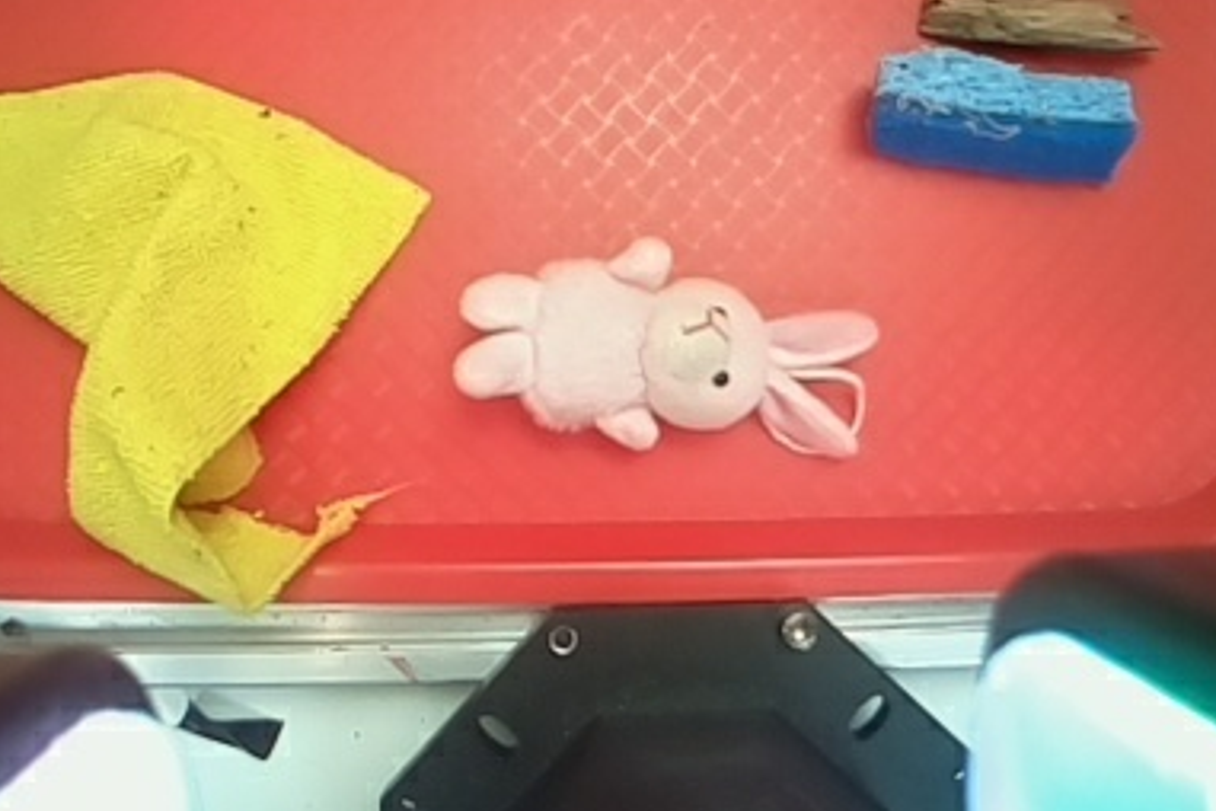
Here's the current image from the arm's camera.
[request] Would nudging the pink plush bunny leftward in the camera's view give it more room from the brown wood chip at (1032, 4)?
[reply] yes
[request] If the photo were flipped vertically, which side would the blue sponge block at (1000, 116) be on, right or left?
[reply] right
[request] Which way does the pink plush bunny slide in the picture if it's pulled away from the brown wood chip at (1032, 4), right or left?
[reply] left
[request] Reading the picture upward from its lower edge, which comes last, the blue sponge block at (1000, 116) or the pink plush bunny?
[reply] the blue sponge block
